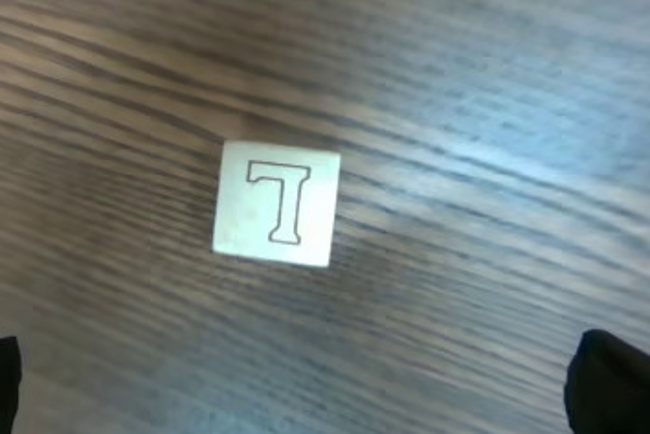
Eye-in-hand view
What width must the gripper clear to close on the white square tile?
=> around 2.9 cm
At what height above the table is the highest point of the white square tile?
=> around 3.1 cm
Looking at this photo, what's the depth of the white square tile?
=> around 15.2 cm
